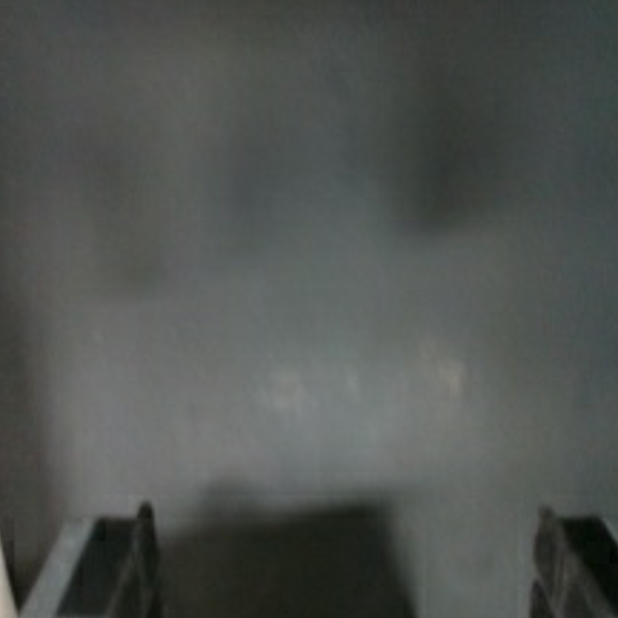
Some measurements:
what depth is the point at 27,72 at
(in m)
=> 0.092 m
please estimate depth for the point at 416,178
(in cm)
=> 10.4 cm
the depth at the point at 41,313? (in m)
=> 0.104 m
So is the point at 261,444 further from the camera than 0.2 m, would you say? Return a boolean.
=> False
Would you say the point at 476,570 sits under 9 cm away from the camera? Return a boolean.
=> False
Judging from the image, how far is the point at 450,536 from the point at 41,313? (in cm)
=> 11.1 cm
